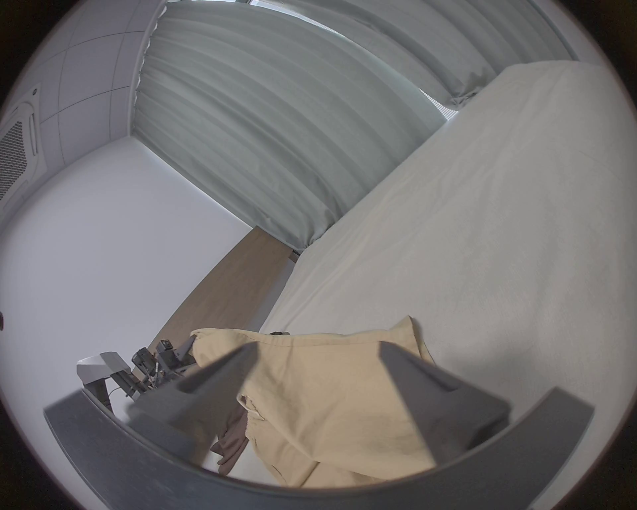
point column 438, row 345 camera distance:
0.17 metres
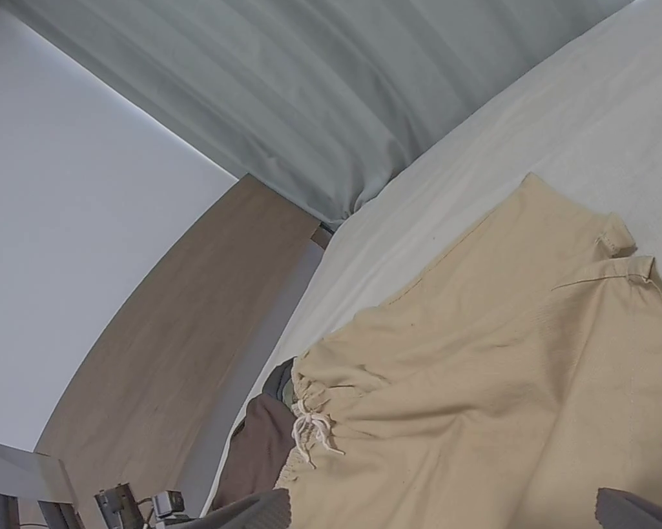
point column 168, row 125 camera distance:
1.47 metres
